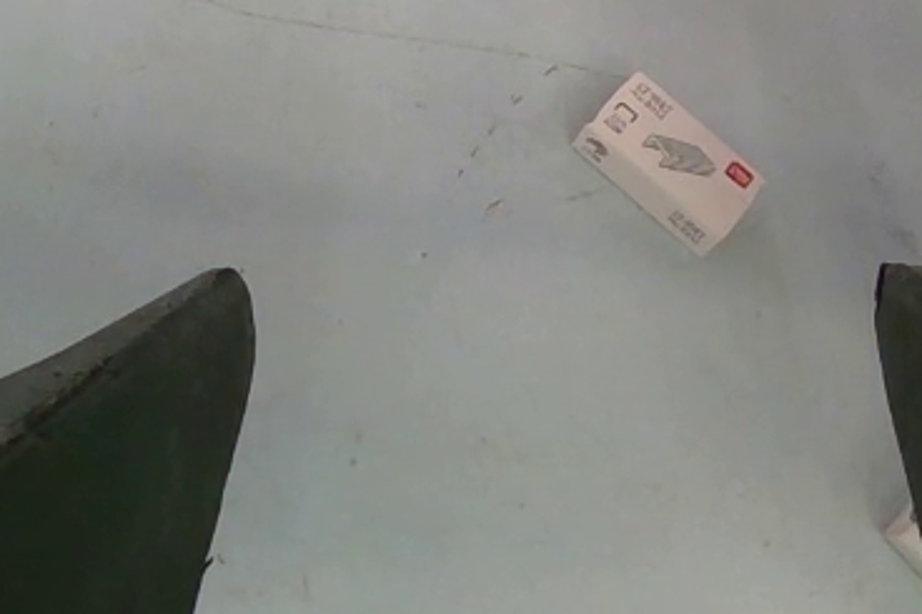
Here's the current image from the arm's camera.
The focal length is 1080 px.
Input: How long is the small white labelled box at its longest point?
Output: 5.3 centimetres
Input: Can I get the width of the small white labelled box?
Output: 3.3 centimetres
